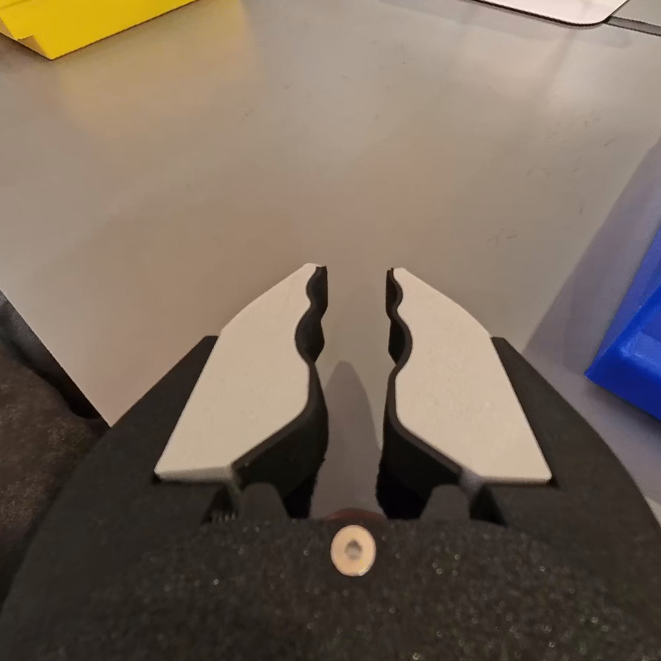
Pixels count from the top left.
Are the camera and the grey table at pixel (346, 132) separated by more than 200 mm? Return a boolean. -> true
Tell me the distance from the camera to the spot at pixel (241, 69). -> 350 mm
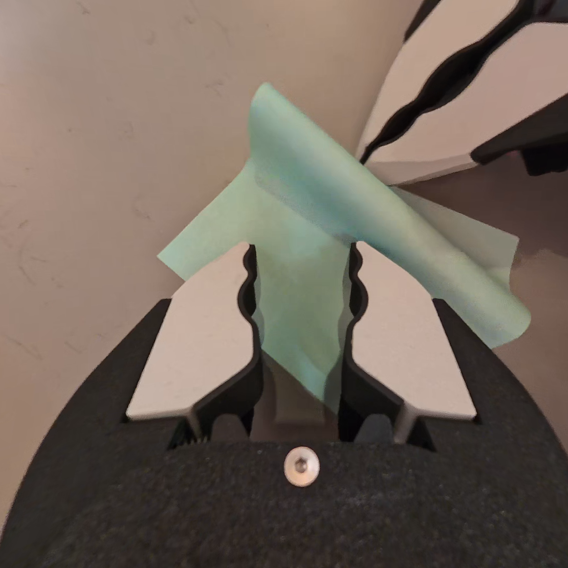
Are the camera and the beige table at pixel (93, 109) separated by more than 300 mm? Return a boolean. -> false
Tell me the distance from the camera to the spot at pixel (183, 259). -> 147 mm
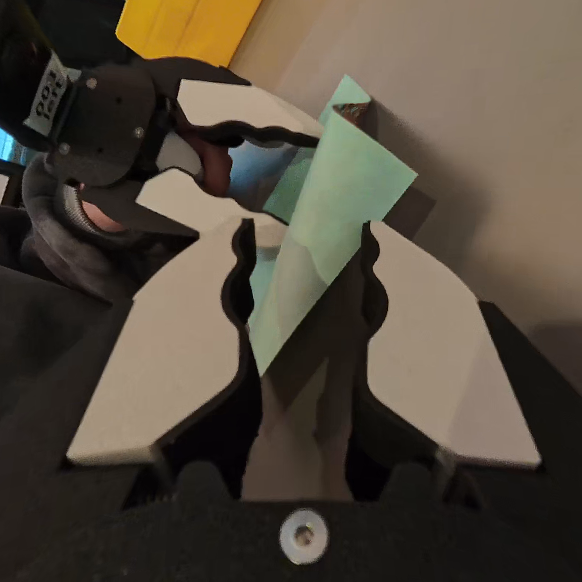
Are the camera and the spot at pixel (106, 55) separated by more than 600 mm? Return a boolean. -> true
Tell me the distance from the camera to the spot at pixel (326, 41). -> 251 mm
